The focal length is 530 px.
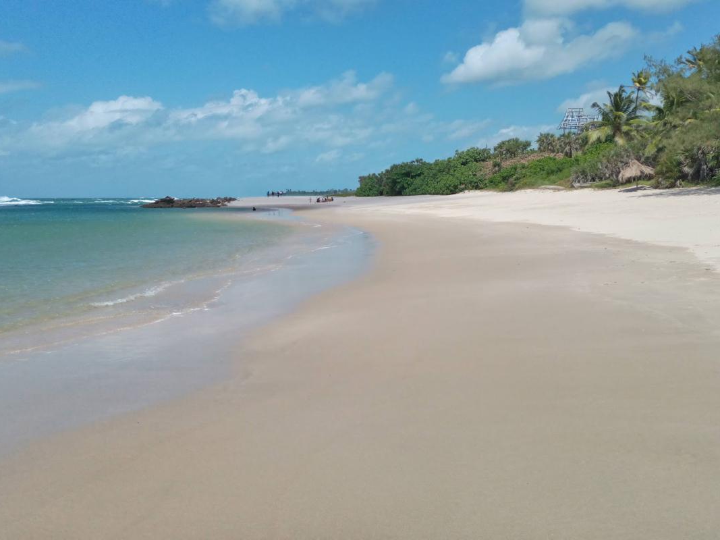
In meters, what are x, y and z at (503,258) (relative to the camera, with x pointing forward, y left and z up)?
(11.38, -3.04, 0.25)

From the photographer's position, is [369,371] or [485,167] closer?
[369,371]

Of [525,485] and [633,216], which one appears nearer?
[525,485]

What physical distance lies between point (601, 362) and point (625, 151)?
3465 cm

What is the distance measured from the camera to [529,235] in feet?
50.6

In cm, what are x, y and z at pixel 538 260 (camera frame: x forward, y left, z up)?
(1056, -349, 18)

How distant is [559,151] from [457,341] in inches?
2296

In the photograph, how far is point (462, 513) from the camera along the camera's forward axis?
2641 millimetres

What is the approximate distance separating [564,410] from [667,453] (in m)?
0.74

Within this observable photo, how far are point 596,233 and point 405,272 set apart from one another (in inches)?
270

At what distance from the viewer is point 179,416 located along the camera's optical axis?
4.08 m

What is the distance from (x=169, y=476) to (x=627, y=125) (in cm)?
4565

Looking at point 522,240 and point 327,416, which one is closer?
point 327,416

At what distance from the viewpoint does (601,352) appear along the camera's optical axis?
4900mm

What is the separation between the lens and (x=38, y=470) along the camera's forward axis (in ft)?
10.9

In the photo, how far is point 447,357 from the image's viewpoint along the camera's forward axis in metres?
5.11

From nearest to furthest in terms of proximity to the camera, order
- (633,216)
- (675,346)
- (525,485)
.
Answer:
(525,485) → (675,346) → (633,216)

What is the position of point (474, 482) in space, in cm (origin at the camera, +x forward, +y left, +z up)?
(288, -61, -114)

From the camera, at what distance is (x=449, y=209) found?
3412 cm

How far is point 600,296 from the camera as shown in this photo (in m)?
6.98

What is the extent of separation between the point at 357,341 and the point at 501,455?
2.93 metres

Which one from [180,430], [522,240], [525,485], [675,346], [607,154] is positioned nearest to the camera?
[525,485]

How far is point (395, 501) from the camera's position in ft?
9.05
